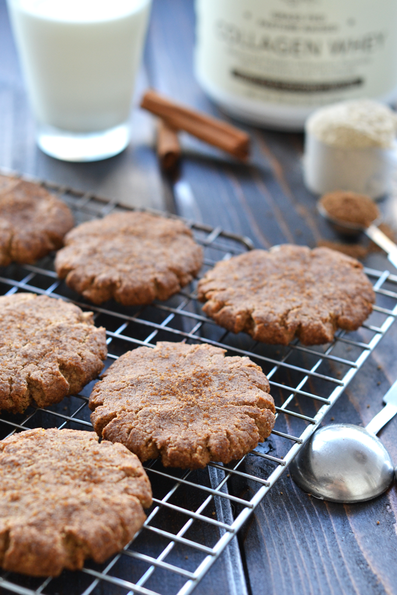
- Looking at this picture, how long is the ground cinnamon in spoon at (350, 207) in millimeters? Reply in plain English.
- 34 millimeters or so.
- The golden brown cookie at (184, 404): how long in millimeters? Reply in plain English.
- Best guess, 76 millimeters.
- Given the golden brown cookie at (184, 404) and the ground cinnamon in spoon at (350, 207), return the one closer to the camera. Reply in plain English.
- the golden brown cookie
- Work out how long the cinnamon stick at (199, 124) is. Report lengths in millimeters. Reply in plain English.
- Somewhere around 73 millimeters.
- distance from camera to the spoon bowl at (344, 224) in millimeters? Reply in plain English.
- Estimated at 546 millimeters.
